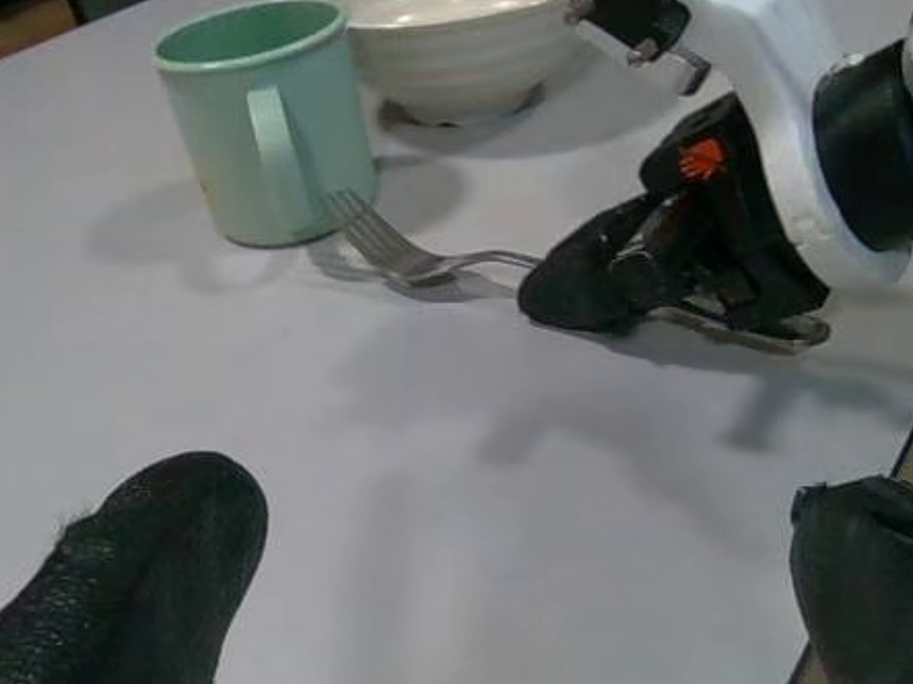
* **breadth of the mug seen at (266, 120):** 7.3 cm.
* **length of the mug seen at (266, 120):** 11.0 cm.
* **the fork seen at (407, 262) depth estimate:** 33.6 cm.
